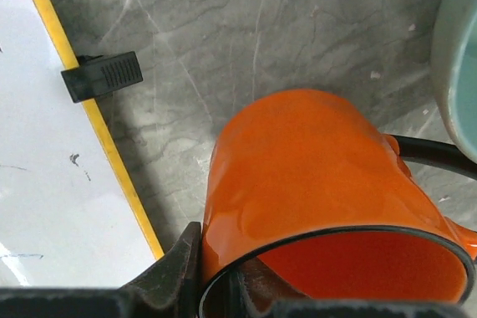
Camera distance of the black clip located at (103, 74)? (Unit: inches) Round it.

5 in

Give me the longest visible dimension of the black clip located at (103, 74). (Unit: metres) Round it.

0.03 m

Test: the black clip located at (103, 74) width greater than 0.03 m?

No

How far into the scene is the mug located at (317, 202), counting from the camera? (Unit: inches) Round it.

4 in

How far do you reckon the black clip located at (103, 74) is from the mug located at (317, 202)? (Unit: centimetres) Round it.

10 cm

